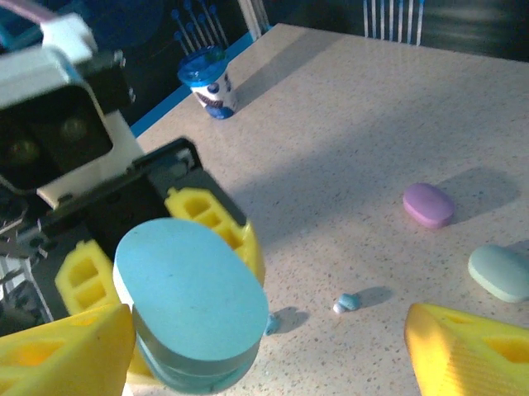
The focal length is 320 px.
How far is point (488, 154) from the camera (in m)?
0.412
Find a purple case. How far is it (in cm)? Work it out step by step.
Pixel: (428, 205)
Opposite edges: (410, 186), (447, 223)
Size in the image = √((447 − 410)² + (223 − 186)²) = 52 px
Physical size ≈ 5.9 cm
Depth = focal length × physical size / size in the image = 320 × 5.9 / 52 = 36.3 cm
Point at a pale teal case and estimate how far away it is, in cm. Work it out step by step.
Pixel: (500, 273)
Opposite edges: (498, 245), (498, 298)
Size in the image = 298 − 245 = 53 px
Physical size ≈ 5.1 cm
Depth = focal length × physical size / size in the image = 320 × 5.1 / 53 = 30.8 cm
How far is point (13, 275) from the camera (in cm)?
51.5
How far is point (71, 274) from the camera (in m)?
0.127
